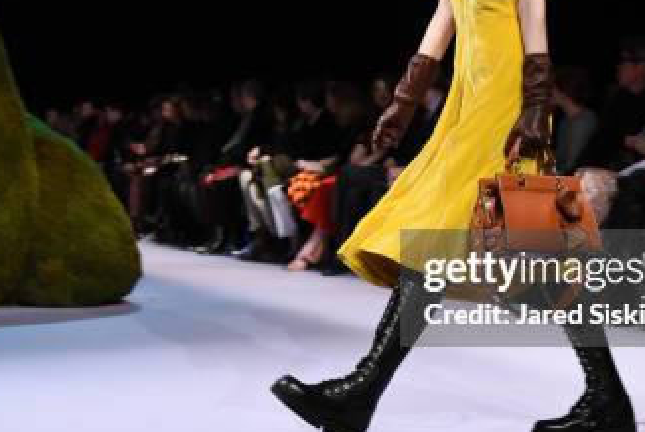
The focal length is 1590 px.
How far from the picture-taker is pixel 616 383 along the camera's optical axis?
3.39m

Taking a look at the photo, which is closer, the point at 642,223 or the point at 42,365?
the point at 42,365

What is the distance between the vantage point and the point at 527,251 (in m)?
3.15

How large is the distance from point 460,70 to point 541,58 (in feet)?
0.71

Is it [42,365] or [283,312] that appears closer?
[42,365]

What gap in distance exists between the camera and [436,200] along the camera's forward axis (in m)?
3.20

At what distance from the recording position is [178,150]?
1185cm

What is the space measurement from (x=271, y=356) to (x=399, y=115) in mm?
1853

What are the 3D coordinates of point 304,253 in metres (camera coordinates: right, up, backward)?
(-0.10, -0.21, -8.98)

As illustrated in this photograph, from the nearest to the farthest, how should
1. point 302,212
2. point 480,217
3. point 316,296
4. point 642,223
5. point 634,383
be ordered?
point 480,217
point 634,383
point 642,223
point 316,296
point 302,212

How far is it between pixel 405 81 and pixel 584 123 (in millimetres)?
3965

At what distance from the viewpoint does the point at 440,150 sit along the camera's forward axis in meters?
3.29

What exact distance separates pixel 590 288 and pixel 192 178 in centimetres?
800

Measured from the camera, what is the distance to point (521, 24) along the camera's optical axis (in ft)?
10.7

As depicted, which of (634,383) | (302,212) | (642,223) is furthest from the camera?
(302,212)

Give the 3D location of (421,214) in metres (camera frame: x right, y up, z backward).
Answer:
(0.20, 0.00, -3.20)

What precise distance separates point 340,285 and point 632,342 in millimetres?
2566

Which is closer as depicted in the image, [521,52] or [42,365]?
[521,52]

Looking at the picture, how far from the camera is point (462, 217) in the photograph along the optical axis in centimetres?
317

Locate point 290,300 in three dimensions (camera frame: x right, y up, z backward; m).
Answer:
(-0.14, -0.37, -7.04)

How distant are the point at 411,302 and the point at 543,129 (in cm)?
44

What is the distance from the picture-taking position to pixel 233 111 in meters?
11.3

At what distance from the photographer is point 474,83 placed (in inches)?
129
